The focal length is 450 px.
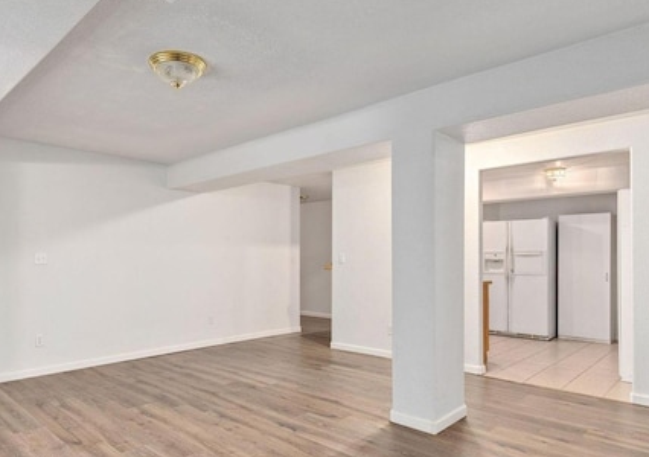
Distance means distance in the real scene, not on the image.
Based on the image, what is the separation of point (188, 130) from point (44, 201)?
1768 millimetres

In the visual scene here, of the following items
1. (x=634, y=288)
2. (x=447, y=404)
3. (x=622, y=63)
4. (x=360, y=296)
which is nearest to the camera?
(x=622, y=63)

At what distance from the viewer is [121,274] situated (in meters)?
4.94

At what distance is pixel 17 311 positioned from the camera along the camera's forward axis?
13.3 ft

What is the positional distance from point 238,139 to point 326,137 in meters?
1.02

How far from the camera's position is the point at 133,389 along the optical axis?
3.80m

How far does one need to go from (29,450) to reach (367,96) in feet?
10.6

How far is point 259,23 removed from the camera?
7.56 feet

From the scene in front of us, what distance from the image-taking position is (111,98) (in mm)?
3182

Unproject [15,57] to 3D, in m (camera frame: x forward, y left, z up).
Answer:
(2.09, 1.48, 0.82)

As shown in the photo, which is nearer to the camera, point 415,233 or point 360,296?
point 415,233

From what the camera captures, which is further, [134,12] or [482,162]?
[482,162]

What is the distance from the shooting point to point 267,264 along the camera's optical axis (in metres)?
6.82

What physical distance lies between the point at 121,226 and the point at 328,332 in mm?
3649

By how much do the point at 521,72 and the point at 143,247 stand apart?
4.15 metres

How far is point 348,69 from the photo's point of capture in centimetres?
289

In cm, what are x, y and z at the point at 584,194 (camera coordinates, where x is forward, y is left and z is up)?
(710, -364, 44)

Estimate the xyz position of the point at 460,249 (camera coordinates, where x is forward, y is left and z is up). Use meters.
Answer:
(3.46, -0.97, -0.17)

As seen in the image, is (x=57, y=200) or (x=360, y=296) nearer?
(x=57, y=200)

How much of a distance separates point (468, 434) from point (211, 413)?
1825 millimetres

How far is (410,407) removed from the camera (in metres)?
3.17

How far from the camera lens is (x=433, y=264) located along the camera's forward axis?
10.4 feet

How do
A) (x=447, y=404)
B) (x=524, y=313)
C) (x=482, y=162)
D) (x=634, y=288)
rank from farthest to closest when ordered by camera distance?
(x=524, y=313)
(x=482, y=162)
(x=634, y=288)
(x=447, y=404)
